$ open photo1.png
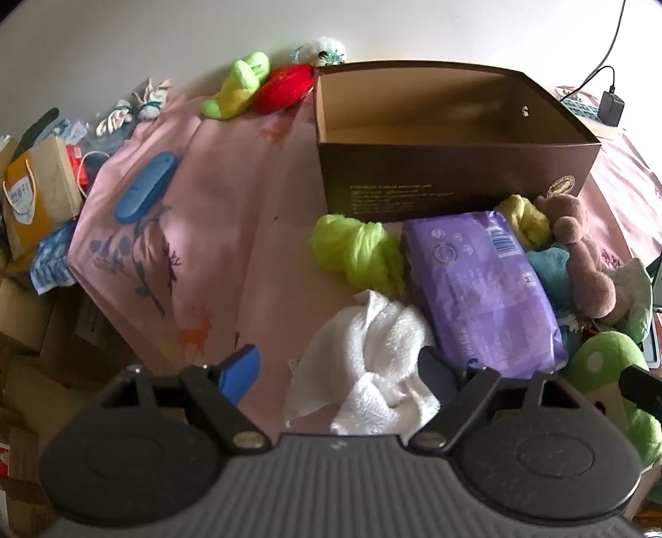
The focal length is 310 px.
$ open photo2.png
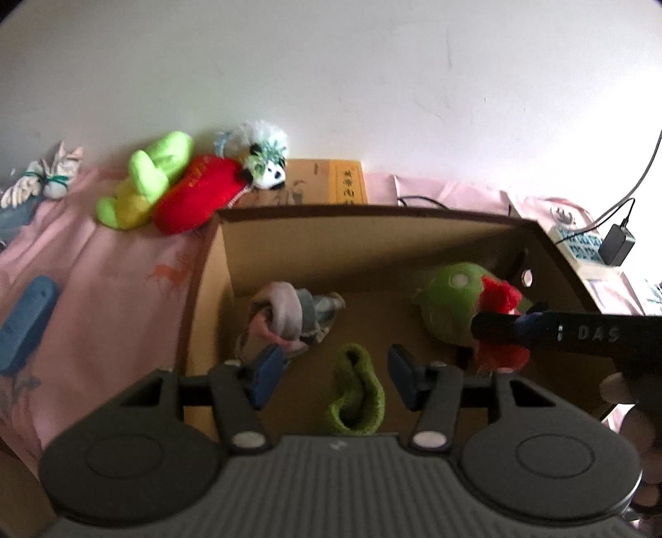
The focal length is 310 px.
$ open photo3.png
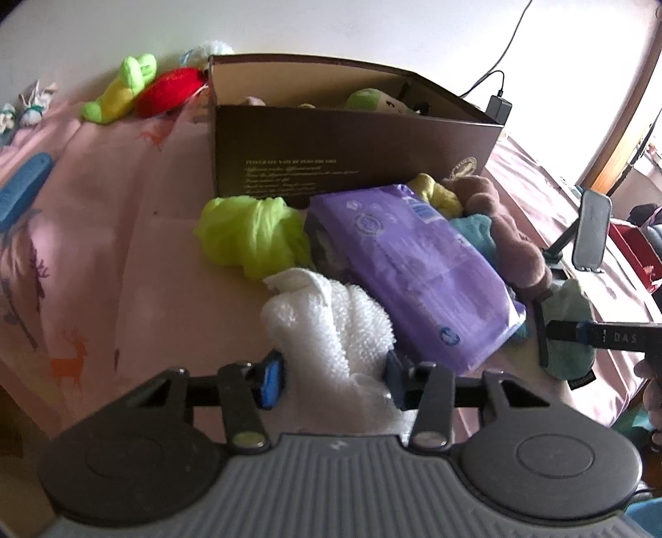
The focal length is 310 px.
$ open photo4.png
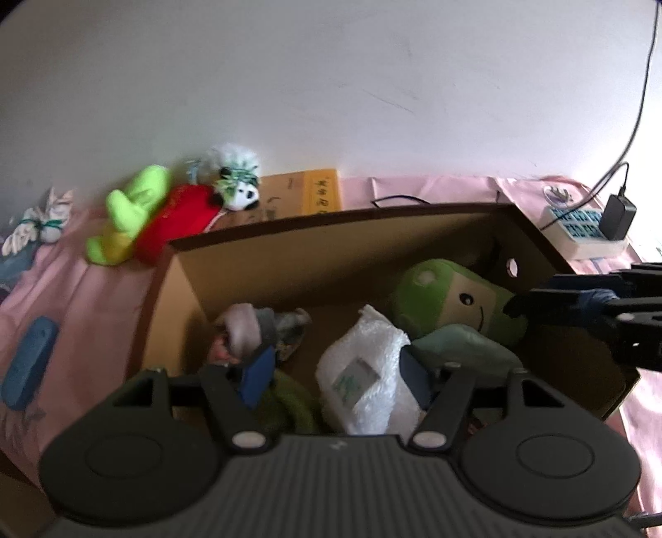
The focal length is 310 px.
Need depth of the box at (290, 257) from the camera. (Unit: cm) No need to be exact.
26 centimeters
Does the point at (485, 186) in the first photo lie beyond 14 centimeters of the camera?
yes
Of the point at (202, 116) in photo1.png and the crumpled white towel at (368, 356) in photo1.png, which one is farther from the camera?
the point at (202, 116) in photo1.png
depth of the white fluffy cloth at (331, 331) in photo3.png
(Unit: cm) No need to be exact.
13 centimeters
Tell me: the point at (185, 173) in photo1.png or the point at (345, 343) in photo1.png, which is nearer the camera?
the point at (345, 343) in photo1.png
